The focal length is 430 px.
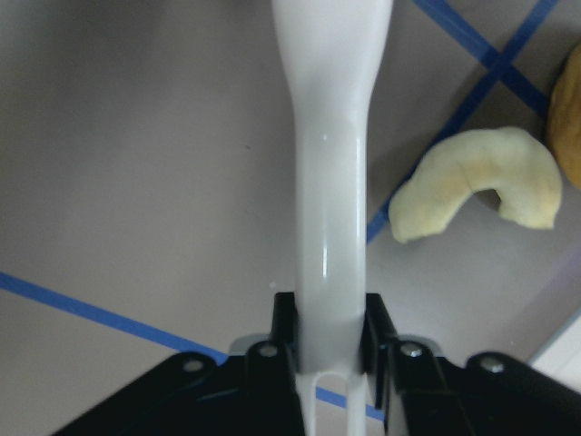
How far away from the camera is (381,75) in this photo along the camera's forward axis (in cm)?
22.5

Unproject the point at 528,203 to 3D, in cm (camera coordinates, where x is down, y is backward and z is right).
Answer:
(-0.8, -24.3, 13.3)

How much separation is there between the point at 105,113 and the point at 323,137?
0.431 ft

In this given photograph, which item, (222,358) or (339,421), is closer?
(222,358)

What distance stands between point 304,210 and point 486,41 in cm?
16.5

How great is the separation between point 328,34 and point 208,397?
102mm

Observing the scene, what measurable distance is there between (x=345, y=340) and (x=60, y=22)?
183 mm

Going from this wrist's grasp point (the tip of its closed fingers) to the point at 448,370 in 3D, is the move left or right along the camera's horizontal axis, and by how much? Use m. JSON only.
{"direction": "right", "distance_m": 0.025}

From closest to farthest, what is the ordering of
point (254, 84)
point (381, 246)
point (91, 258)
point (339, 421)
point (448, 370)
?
point (448, 370) → point (254, 84) → point (91, 258) → point (381, 246) → point (339, 421)

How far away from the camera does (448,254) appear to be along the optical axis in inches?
11.10

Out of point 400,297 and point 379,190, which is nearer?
point 379,190

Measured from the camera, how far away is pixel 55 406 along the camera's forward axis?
27.2cm

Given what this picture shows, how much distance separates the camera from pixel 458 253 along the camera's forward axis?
0.283 metres

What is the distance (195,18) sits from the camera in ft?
0.649

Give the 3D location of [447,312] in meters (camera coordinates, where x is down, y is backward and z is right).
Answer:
(0.069, -0.303, 0.106)

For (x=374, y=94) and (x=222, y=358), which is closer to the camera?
(x=374, y=94)

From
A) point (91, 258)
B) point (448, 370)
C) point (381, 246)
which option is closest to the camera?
point (448, 370)

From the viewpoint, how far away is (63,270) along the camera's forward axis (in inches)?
9.29

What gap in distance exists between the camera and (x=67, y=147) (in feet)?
0.691

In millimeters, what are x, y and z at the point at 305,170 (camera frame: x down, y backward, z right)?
(-14, -132, 2)

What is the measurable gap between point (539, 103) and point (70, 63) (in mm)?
254

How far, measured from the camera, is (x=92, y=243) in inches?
9.17

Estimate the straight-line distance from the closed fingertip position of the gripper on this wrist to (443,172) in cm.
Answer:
11.3

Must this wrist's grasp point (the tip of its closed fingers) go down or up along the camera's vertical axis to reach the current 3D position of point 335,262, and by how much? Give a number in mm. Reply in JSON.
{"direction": "up", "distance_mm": 25}

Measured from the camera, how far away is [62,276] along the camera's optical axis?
0.237 meters

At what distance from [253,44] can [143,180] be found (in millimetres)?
90

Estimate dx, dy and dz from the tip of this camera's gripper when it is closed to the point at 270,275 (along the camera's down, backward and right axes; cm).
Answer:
(-0.2, -10.4, -2.9)
